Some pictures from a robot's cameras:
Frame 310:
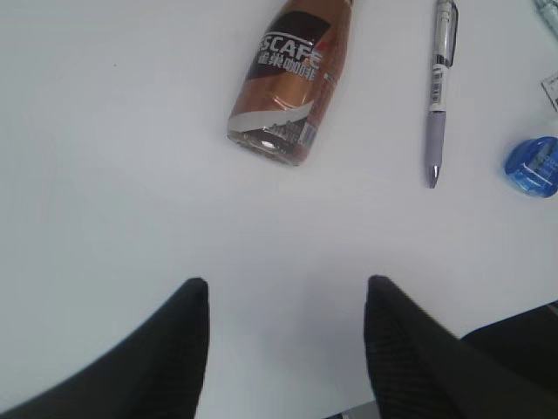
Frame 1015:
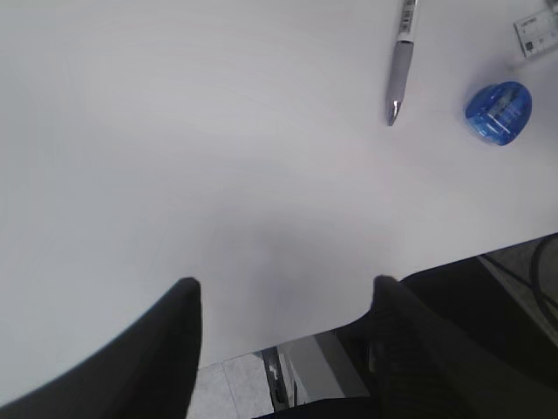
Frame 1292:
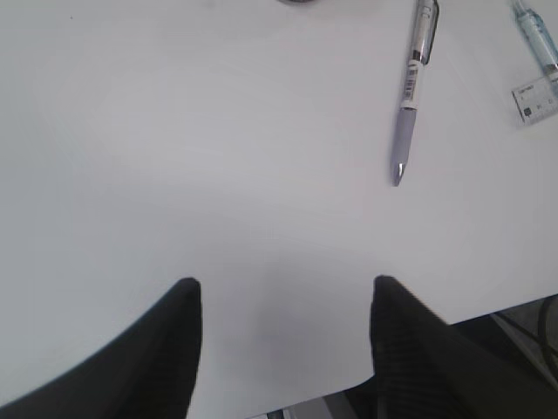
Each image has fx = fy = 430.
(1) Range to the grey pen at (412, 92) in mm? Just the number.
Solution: 291
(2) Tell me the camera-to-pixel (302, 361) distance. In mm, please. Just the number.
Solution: 288
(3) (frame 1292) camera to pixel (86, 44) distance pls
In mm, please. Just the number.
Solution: 265
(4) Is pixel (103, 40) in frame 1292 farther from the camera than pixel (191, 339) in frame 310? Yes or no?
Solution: Yes.
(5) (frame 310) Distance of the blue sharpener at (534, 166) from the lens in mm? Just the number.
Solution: 307
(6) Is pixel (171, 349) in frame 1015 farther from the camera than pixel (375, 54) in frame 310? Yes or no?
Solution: No.
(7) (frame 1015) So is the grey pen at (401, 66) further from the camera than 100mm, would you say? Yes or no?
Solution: Yes.
